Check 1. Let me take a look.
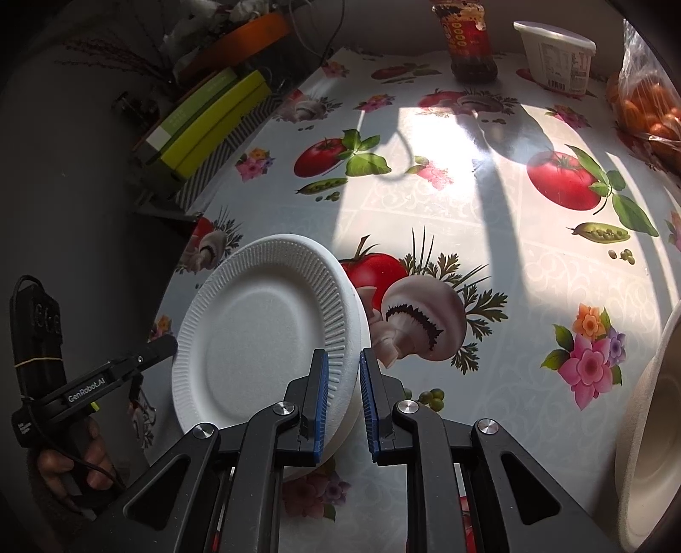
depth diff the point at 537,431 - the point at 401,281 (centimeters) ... -7.2
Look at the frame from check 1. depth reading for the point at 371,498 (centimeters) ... 11.0
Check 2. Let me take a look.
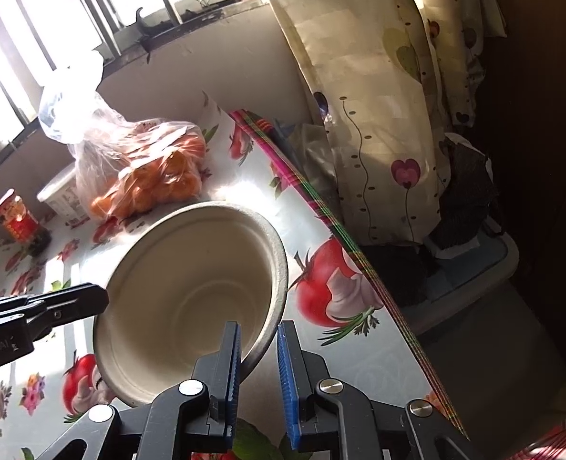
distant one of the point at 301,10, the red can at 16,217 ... red can at 16,217
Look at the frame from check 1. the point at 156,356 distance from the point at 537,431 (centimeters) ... 26.2
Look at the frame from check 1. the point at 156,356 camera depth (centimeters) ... 16.8
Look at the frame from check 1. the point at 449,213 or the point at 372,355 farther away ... point at 449,213
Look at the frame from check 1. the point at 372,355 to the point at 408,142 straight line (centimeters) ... 20.5
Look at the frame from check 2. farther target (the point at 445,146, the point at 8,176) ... point at 8,176
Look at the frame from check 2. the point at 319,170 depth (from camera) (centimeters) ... 55.1
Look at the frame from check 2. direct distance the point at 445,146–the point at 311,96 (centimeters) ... 31.7
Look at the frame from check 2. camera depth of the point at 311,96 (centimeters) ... 60.8
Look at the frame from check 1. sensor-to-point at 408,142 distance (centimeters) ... 21.6
